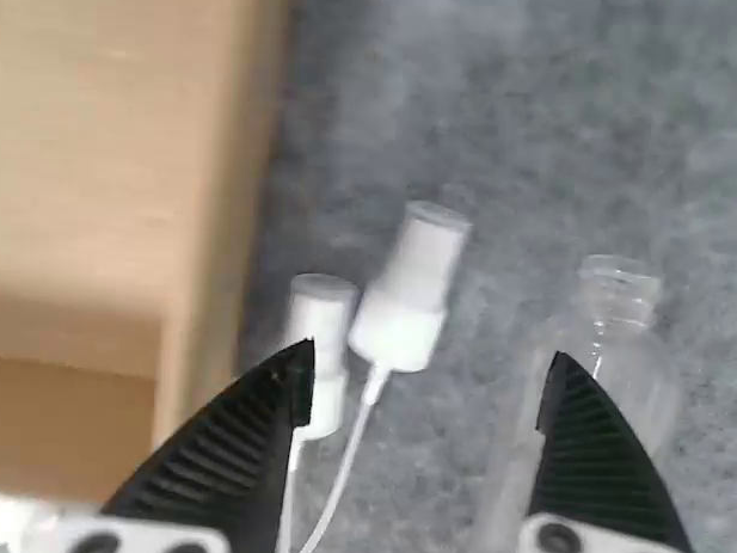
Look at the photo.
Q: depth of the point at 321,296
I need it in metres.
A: 0.148m
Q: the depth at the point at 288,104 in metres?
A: 0.139m
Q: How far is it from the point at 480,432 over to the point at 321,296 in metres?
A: 0.067m
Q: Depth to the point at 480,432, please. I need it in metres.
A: 0.167m
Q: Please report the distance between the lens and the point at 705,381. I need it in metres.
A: 0.160m
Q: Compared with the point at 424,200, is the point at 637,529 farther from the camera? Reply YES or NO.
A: NO
